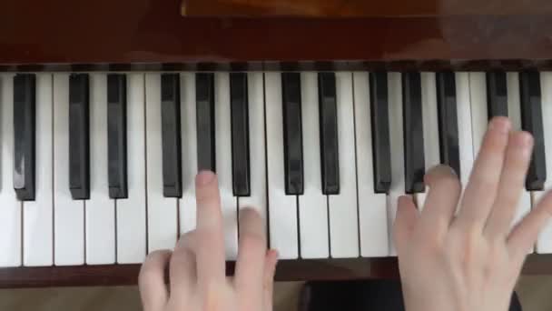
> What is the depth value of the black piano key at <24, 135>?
81.0 centimeters
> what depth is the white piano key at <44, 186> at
81.7 centimeters
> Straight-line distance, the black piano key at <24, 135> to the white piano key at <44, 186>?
4.2 centimeters
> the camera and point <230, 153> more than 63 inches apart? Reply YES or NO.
NO
